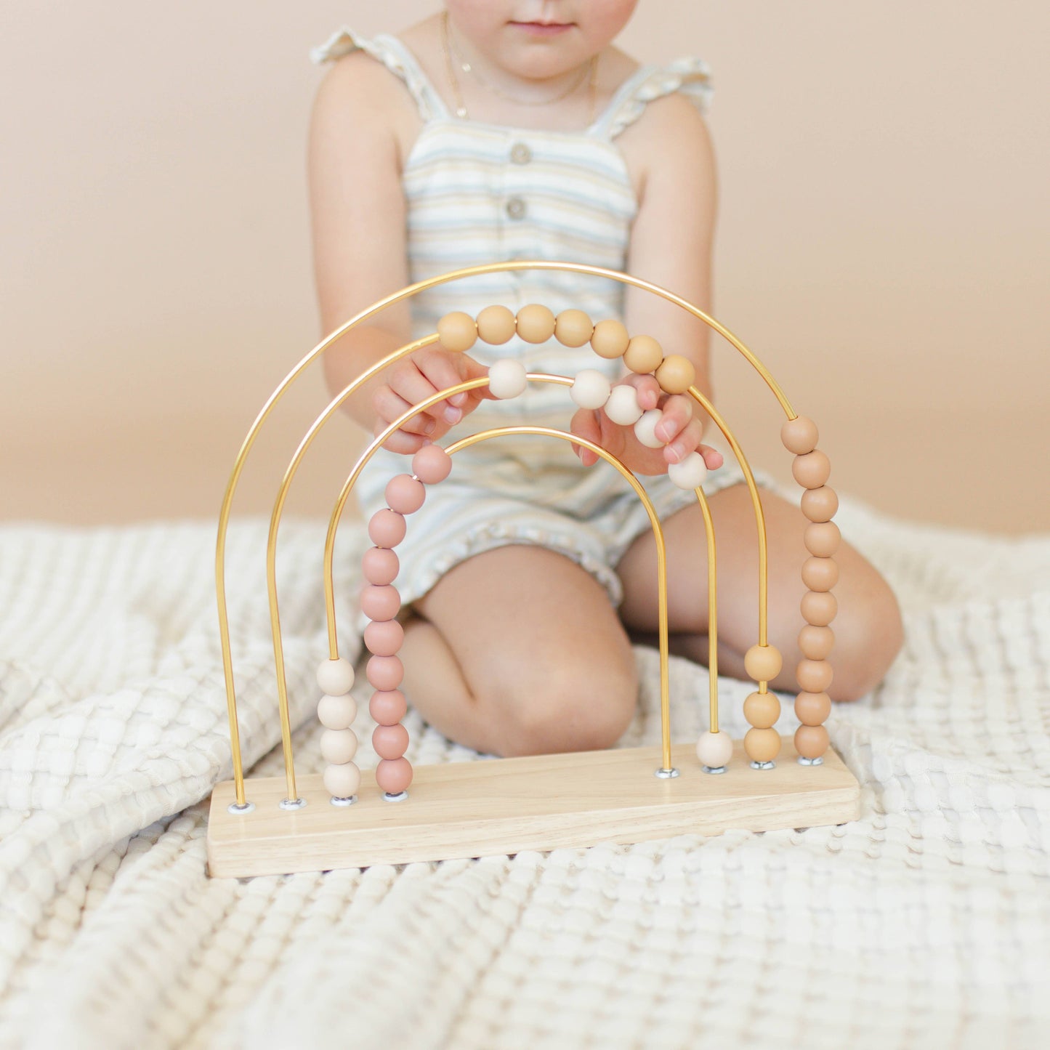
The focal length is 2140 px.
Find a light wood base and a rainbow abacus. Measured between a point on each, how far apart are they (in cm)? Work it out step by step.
Light wood base: pixel (523, 809), depth ≈ 91.8 cm
Rainbow abacus: pixel (387, 634), depth ≈ 90.0 cm
Offset across the image ≈ 9.5 cm
Depth offset = 91.8 − 90.0 = 1.8 cm
Straight-line distance = √(offset across the image² + depth offset²) = √(9.5² + 1.8²) = 9.7 cm
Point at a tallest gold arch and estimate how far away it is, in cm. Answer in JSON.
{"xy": [384, 365], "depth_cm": 86.2}
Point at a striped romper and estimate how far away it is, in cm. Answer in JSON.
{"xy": [493, 226], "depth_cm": 110.7}
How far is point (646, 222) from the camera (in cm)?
112.2
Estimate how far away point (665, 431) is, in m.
0.884
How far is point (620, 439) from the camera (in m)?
0.946
